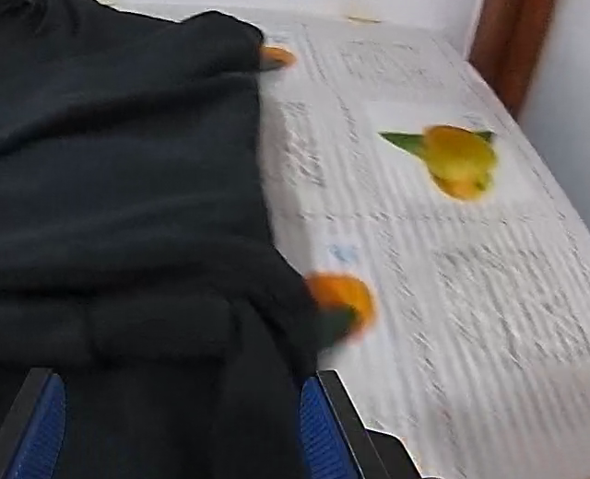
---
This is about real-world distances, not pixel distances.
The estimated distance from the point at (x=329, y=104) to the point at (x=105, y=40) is 17 cm.
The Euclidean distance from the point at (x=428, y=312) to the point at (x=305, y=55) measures 24 cm.
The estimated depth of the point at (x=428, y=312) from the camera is 26 cm.
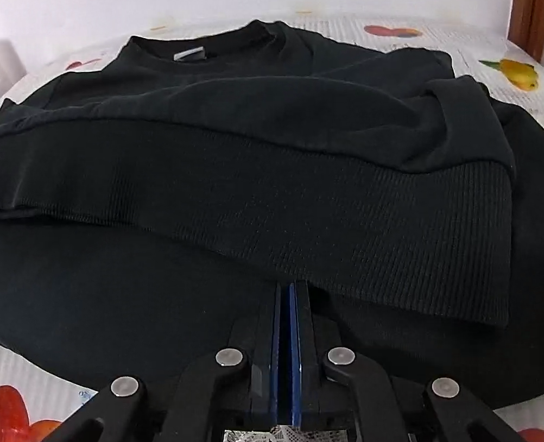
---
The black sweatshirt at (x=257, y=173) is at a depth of 14 cm.
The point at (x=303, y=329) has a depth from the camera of 9 cm.
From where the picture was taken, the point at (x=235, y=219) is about 14 cm away.
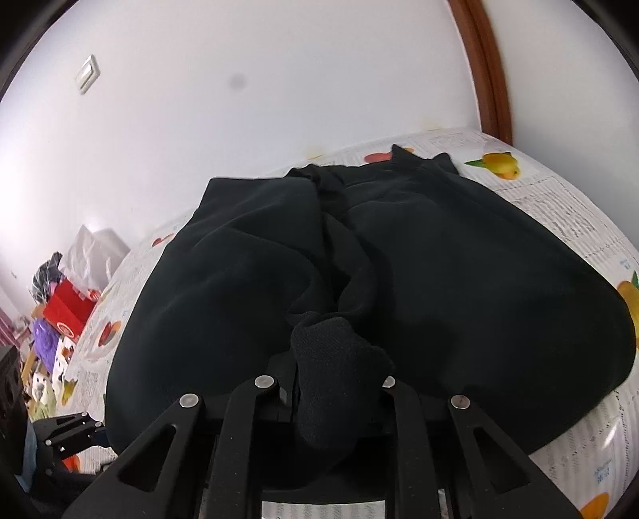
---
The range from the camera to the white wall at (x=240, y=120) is 39 cm.
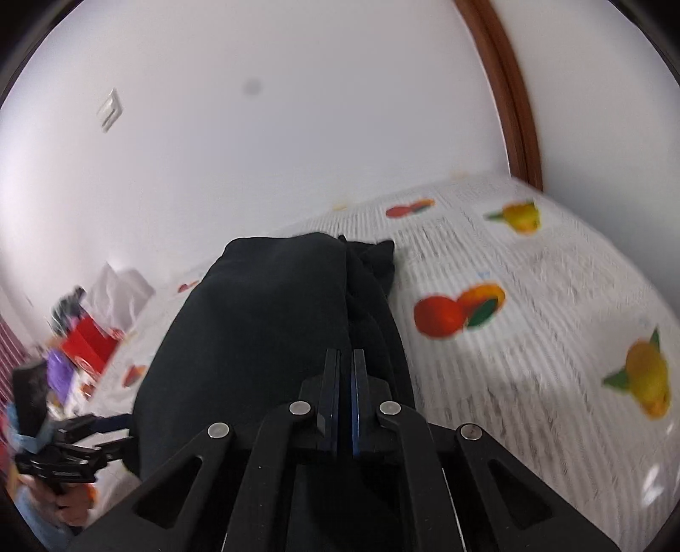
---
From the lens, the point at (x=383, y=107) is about 38 cm away.
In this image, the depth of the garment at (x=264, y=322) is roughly 20 cm.
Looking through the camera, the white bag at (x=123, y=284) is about 58 cm away.
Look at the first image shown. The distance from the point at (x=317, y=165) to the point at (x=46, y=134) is 15 cm.
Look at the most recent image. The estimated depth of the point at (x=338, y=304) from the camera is 19 cm.
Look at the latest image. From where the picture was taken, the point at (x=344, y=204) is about 50 cm away.
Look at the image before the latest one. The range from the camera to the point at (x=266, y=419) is 7 cm.
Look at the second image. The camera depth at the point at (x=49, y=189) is 16 cm.
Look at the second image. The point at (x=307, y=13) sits 44 cm from the camera.
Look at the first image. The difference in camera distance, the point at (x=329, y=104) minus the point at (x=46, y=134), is 8 cm.
